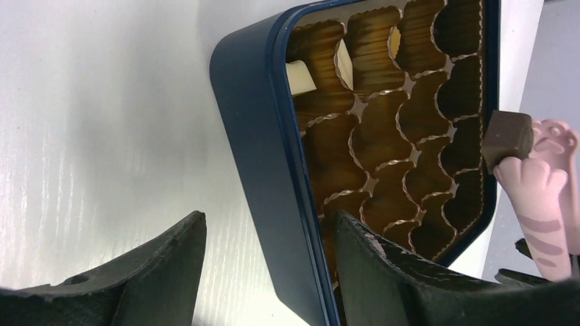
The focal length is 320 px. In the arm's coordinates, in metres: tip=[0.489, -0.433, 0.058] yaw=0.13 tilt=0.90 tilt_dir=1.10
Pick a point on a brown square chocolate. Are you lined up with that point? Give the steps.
Brown square chocolate: at (506, 139)
Spot straight below the gripper: (229, 200)
Offset right in the image ≈ 0.110 m
Offset up in the image ≈ 0.035 m
Image right, in the arm's axes = (cos(yaw), sin(yaw)) = (cos(0.13), sin(0.13)) = (0.992, 0.130)
Image up, in the arm's axes = (-sin(yaw), cos(yaw)) = (-0.130, 0.992)
Move = offset right · image right + offset up · image up = 0.110 · (0.992, 0.130) + 0.035 · (-0.130, 0.992) = (0.105, 0.049) m
New position = tip + move = (0.489, -0.433) + (0.105, 0.049) = (0.594, -0.384) m
Distance to move = √(0.105² + 0.049²) = 0.116 m
Lined up (within 0.02 m)? 0.116 ≥ 0.02, so no
